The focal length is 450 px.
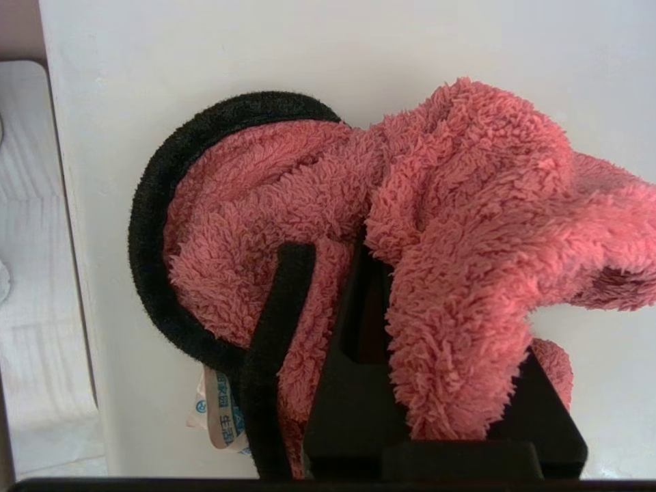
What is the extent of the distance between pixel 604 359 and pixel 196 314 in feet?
0.361

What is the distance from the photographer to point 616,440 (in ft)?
0.368

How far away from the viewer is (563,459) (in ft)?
0.206

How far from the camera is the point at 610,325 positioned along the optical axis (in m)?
0.112

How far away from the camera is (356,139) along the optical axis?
0.387 feet

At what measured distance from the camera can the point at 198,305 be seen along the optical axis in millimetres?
119

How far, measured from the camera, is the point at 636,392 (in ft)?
0.367

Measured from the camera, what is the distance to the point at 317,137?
0.117m

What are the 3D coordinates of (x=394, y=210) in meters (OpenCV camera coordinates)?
(0.015, -0.008, 0.100)

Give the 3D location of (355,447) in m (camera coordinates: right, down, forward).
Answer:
(0.004, 0.031, 0.066)

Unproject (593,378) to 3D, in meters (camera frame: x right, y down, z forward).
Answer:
(0.072, 0.036, 0.112)

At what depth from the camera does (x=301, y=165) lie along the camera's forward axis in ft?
0.382

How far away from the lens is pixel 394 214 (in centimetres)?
10.0
